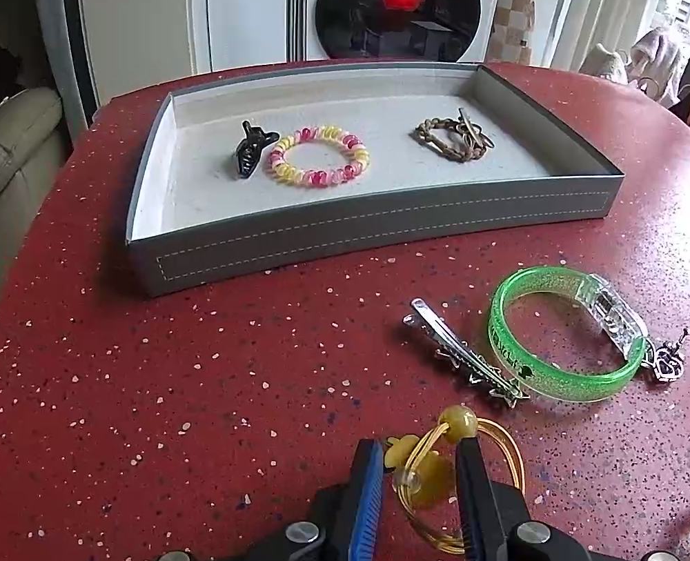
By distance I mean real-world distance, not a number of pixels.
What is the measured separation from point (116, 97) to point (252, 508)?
493mm

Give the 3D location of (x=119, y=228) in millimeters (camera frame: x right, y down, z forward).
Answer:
(-148, -38, 249)

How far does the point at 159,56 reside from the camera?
816 millimetres

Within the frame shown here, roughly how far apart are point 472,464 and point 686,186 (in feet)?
1.251

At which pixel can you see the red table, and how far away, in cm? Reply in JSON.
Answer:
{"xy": [174, 422], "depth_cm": 15.7}

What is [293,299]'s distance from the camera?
7.85 inches

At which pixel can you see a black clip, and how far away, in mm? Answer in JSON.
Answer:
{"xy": [250, 145], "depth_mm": 269}

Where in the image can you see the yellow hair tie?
(488, 457)

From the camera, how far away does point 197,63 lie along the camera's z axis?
877 mm

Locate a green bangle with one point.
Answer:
(553, 340)

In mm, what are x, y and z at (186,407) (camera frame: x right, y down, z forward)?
(-67, 49, 162)

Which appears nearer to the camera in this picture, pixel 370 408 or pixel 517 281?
pixel 370 408

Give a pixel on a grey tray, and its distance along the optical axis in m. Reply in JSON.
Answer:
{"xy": [361, 233], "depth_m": 0.211}

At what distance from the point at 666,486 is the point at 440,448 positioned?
10.2cm

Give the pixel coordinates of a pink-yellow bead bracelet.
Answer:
(318, 155)

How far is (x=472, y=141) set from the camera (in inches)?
11.28

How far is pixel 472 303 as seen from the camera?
0.642 feet

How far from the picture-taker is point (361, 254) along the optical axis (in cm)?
21.9

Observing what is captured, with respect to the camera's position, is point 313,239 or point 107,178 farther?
point 107,178

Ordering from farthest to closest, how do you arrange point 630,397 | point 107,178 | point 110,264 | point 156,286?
point 107,178, point 110,264, point 156,286, point 630,397

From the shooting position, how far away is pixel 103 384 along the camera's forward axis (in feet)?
0.559

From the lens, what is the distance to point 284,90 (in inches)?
13.52

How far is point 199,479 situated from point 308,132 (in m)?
0.236
